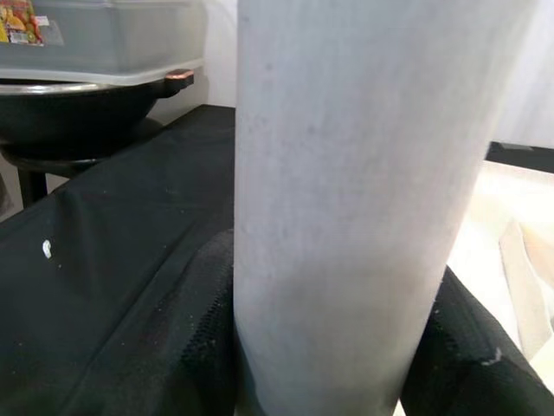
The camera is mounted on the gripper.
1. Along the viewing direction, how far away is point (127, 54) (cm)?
51.3 cm
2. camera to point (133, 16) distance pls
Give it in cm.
50.5 cm
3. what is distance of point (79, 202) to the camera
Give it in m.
0.360 m
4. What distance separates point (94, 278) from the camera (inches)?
10.7 in
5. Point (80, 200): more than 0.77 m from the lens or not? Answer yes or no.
no
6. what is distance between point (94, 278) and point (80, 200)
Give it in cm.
12.8 cm
